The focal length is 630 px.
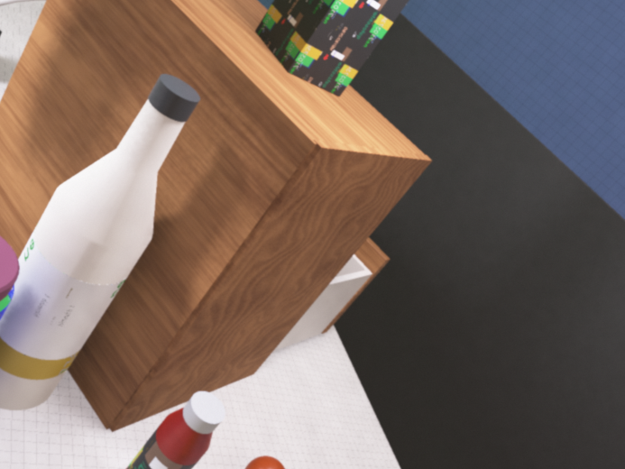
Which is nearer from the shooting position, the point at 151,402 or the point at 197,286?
the point at 197,286

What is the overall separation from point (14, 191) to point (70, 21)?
0.568 ft

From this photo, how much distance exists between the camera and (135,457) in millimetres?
511

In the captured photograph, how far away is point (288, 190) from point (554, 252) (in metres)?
0.616

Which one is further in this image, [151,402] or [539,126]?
[539,126]

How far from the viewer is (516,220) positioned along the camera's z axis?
3.255ft

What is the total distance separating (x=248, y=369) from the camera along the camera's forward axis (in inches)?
27.51

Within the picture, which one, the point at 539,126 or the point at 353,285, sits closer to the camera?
the point at 353,285

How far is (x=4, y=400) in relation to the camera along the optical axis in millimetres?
503

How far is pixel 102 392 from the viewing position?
0.552 meters

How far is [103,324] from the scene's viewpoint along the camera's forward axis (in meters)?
0.546

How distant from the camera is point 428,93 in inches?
48.38

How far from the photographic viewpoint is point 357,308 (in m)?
1.218

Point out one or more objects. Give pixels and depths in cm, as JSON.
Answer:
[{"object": "bottle", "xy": [80, 257], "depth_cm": 43.8}]

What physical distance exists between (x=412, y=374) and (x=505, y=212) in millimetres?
314

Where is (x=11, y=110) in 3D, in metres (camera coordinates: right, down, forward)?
(-0.288, -0.119, 0.598)

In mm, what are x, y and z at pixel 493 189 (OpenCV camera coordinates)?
(302, -74, 1043)

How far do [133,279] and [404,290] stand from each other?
2.273 ft
